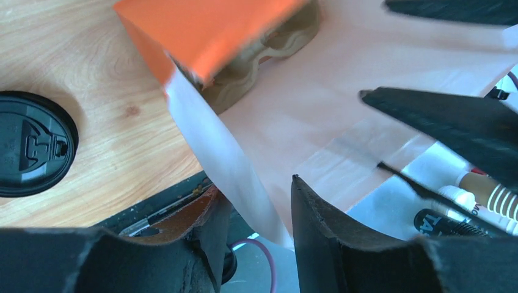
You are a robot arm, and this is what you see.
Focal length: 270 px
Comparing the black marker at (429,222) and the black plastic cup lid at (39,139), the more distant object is the black marker.
